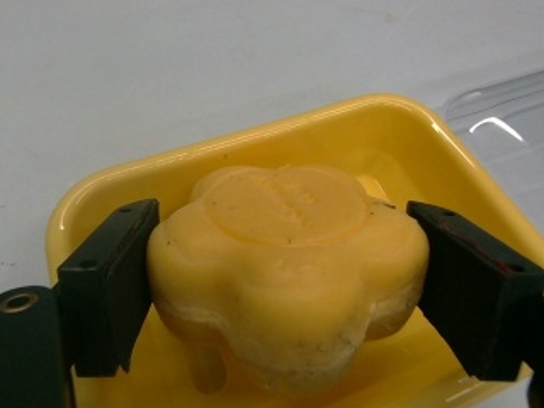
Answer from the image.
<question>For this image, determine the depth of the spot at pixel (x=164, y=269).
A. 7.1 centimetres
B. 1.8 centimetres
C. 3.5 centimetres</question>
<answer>A.</answer>
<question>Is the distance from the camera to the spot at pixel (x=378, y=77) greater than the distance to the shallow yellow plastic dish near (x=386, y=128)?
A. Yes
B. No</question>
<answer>A.</answer>
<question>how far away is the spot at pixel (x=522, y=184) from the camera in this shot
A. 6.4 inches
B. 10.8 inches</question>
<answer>A.</answer>
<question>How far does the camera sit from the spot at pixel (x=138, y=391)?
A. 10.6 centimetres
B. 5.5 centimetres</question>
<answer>A.</answer>
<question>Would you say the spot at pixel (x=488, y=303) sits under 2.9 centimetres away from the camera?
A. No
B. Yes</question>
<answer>A.</answer>
